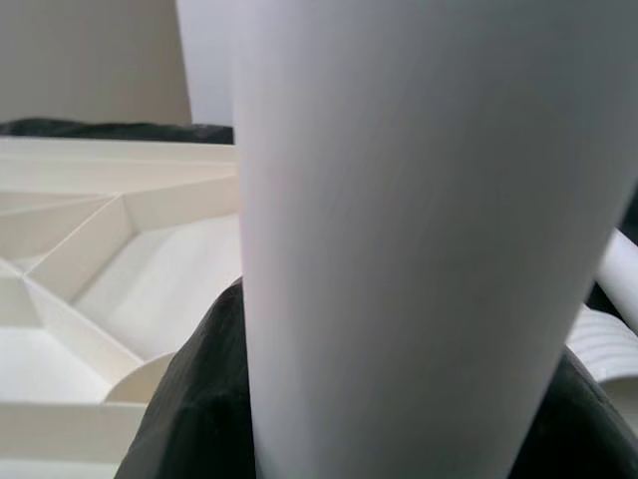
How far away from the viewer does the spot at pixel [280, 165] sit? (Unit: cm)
4.8 cm
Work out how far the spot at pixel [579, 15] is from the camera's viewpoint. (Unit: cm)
3.7 cm
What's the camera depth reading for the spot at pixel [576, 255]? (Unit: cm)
5.0 cm
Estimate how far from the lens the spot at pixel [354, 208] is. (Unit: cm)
4.6 cm
